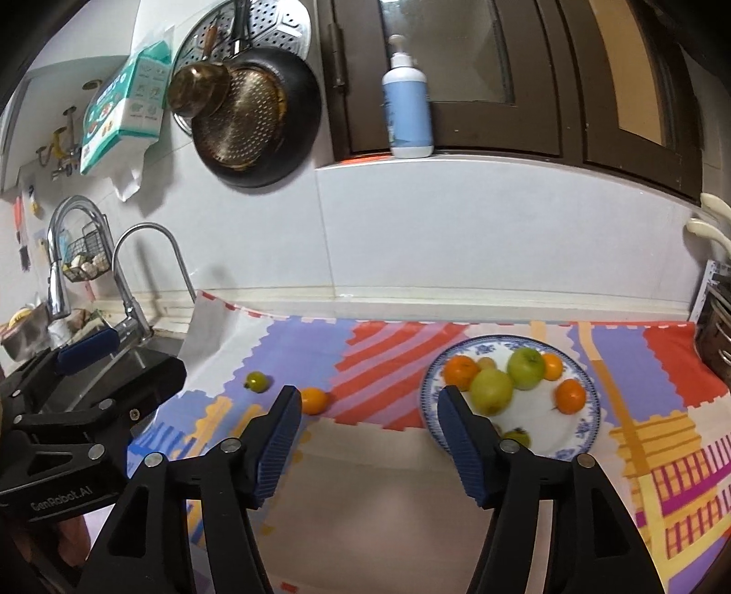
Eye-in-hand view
depth from camera for the surface at (522,465)
Answer:
64 millimetres
What's the range from the camera to the surface at (447,368)?
Answer:
307 millimetres
Which one is more in the foreground, the surface at (411,311) or the surface at (375,168)?
Answer:
The surface at (375,168)
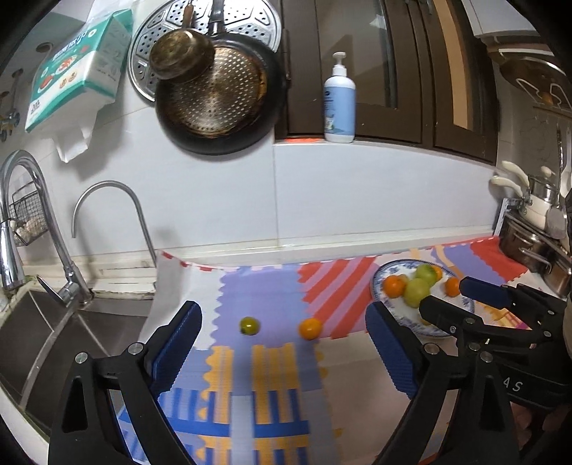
depth from camera for the surface at (269,416)
Answer:
191 millimetres
What's the range from the camera to the surface at (310,113)?
Answer:
390 millimetres
Which one is more in the foreground, the surface at (291,164) or the surface at (404,411)?
Answer:
The surface at (404,411)
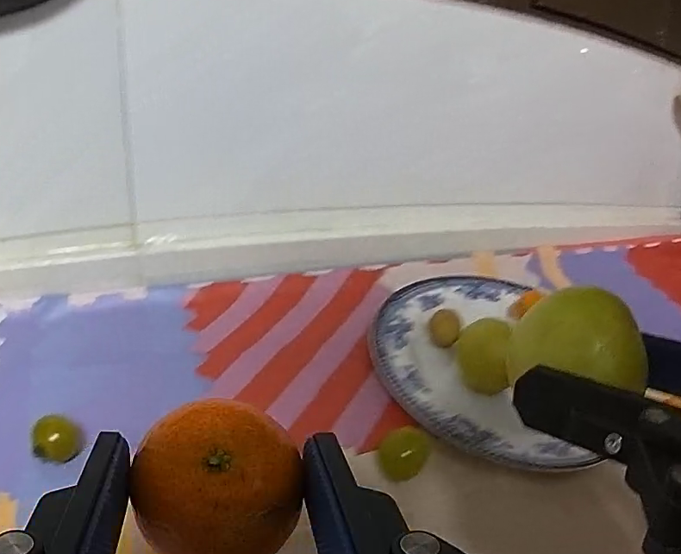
depth from camera for the surface at (153,383)
Answer:
325 millimetres
What's the range from the camera to the surface at (127,3)?
Answer:
310 millimetres
Which one is more in the foreground, the surface at (541,147) or the surface at (130,303)?
Answer:
The surface at (130,303)
